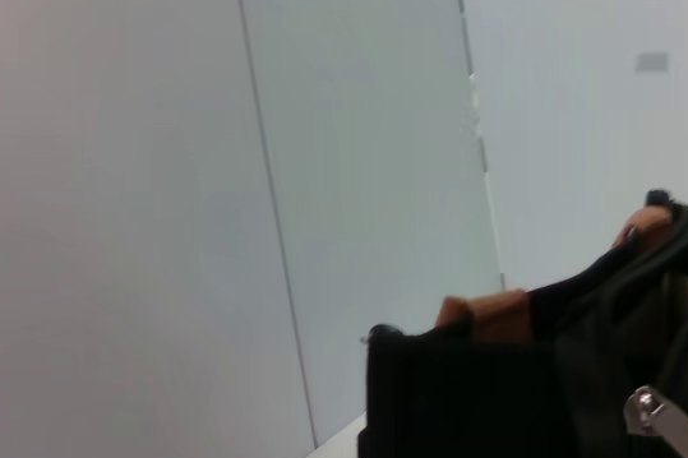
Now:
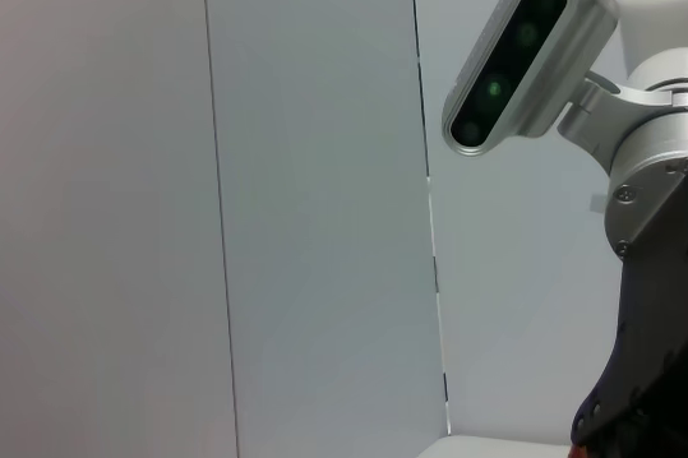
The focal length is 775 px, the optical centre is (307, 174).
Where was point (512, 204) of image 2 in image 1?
[556, 75]
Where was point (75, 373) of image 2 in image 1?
[133, 253]
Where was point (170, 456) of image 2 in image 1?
[232, 327]
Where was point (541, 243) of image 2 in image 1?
[588, 110]
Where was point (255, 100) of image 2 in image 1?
out of view
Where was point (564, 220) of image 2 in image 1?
[611, 84]
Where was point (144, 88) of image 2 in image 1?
out of view
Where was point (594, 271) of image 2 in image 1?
[643, 133]
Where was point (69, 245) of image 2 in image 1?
[113, 134]
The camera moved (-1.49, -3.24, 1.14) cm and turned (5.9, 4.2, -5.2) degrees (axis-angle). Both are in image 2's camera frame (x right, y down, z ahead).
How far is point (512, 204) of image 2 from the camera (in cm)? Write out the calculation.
Same point in image 1: (556, 75)
Lens distortion: small
With the camera's turn undone = (556, 75) rotated by (-5.9, -4.2, 5.2) degrees = (497, 176)
Shift in y = 176 - 204 = -28 px
Pixels from centre = 176 - 174 = 2 px
Depth = (focal length · move down - pixels from centre · move ahead) / shift = (775 · (-3.24) - 2 · 1.14) / (-28) = (-2511 - 2.28) / (-28) = -2513.28 / (-28) = 89.8 cm
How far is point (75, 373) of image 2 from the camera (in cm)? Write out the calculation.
Same point in image 1: (133, 253)
Lens distortion: small
With the camera's turn undone = (133, 253) rotated by (-5.9, -4.2, 5.2) degrees = (59, 318)
Shift in y = 318 - 373 = -55 px
Pixels from centre = 318 - 174 = 144 px
Depth = (focal length · move down - pixels from centre · move ahead) / shift = (775 · (-3.24) - 144 · 1.14) / (-55) = (-2511 - 164.16) / (-55) = -2675.16 / (-55) = 48.6 cm
